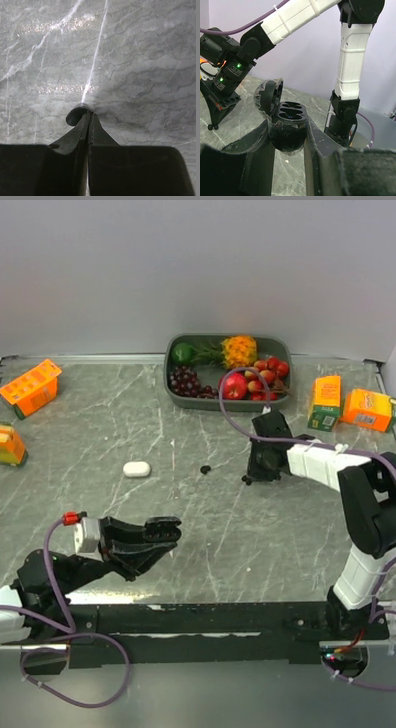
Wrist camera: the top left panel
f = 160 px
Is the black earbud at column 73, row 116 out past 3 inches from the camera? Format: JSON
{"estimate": true}
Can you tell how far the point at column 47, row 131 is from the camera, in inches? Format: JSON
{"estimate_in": 6.9}
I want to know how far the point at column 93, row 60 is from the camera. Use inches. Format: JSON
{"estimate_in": 5.3}
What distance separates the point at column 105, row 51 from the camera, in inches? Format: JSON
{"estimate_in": 5.1}
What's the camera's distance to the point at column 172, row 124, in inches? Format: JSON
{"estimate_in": 5.5}
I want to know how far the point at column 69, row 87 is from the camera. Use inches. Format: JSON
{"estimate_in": 5.8}
